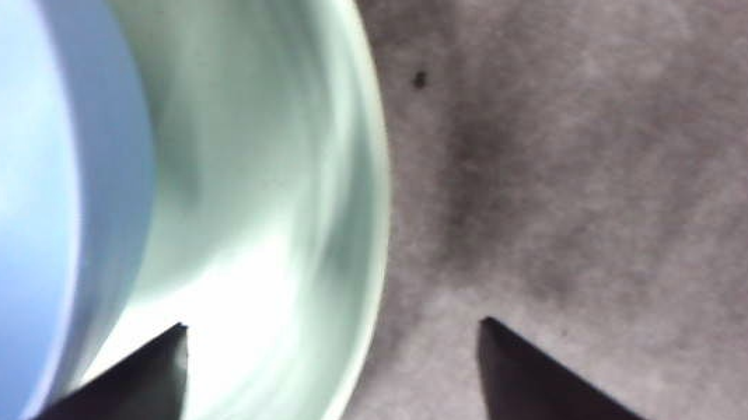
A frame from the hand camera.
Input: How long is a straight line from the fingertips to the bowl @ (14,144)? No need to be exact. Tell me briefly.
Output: I estimate 9 cm.
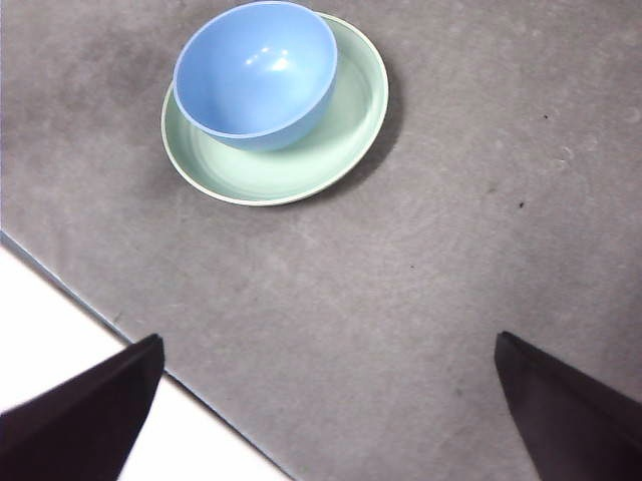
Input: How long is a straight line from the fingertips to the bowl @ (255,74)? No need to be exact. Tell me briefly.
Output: I estimate 35 cm.
